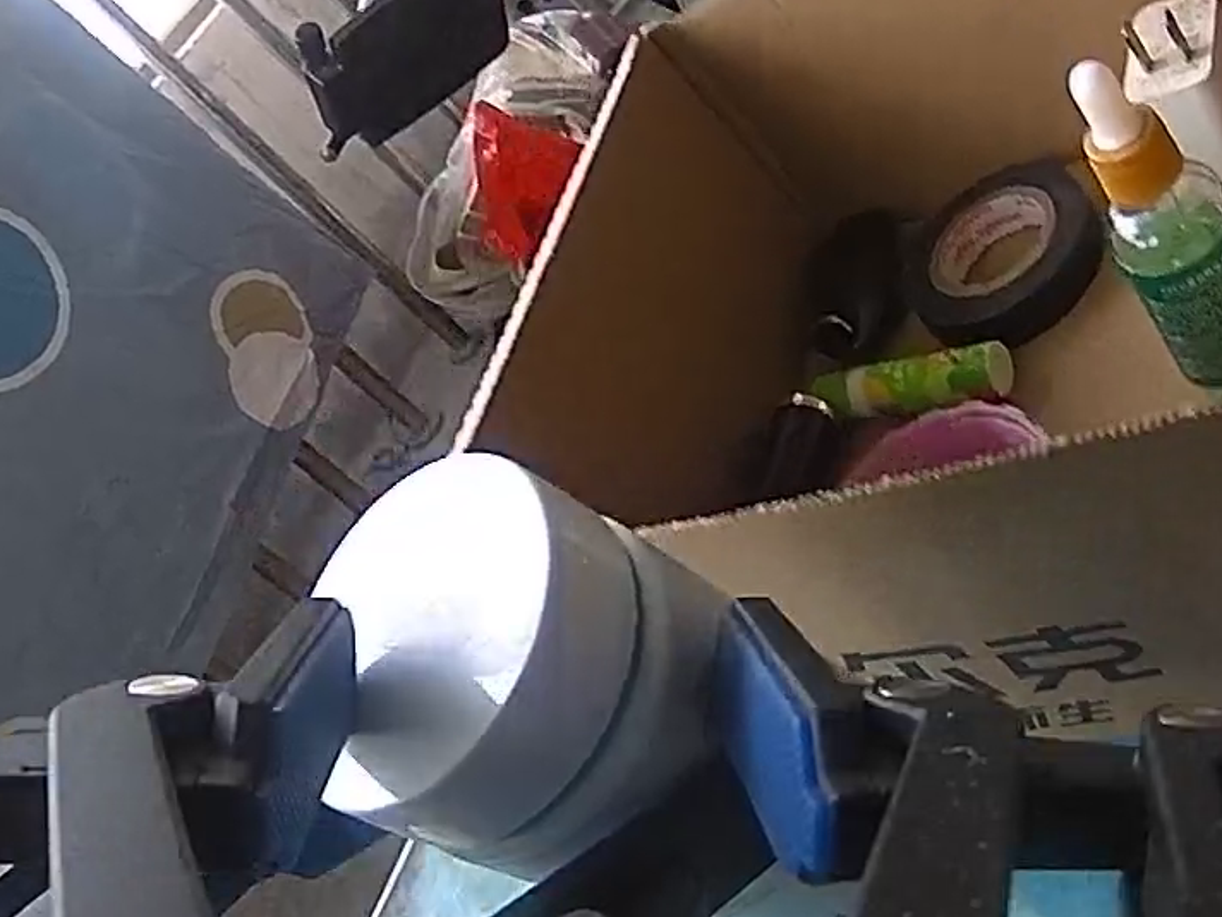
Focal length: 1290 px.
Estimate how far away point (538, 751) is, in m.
0.13
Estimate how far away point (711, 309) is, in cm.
41.5
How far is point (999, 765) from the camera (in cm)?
8.5
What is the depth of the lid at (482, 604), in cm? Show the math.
Real span ≈ 4.2 cm
Opposite edges: (402, 830), (529, 474)
Span in pixels = √((529 − 402)² + (830 − 474)²) = 378 px
Distance from the camera = focal length × real span ÷ span in pixels = 1290 × 4.2 ÷ 378 = 14.3 cm
